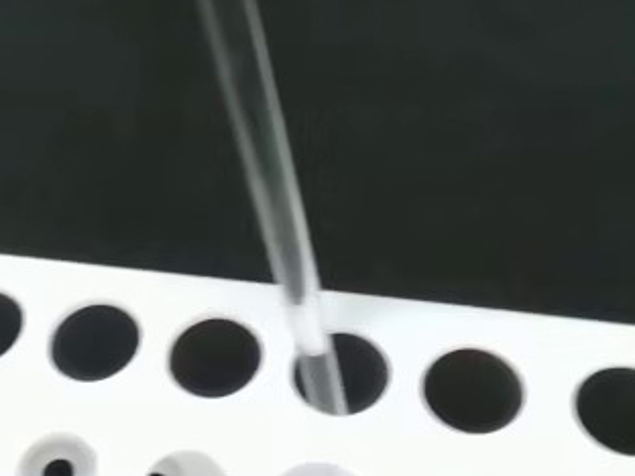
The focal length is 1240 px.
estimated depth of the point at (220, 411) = 10.7 inches
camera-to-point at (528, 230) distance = 15.7 inches
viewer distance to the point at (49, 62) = 17.9 inches
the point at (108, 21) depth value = 18.3 inches
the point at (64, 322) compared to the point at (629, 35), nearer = the point at (64, 322)
